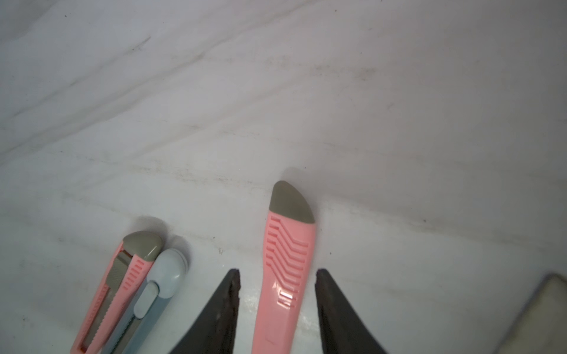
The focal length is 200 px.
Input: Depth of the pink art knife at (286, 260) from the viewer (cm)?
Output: 13.4
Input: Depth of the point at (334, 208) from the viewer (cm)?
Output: 14.0
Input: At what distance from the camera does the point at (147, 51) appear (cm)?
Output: 17.6
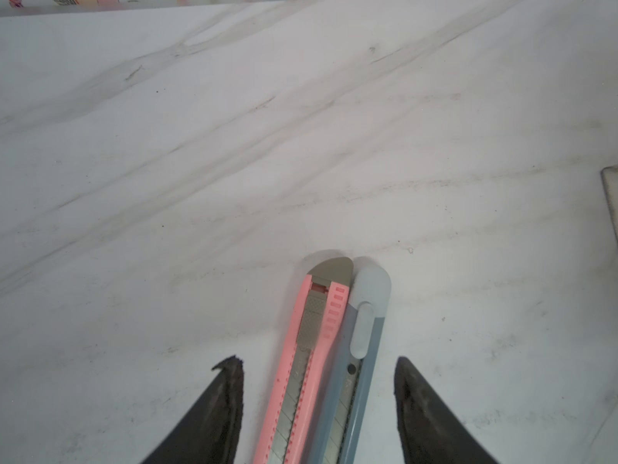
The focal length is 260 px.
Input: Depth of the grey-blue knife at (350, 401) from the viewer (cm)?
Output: 16.5
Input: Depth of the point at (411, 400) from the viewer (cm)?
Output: 7.8
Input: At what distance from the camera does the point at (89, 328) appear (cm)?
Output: 18.7
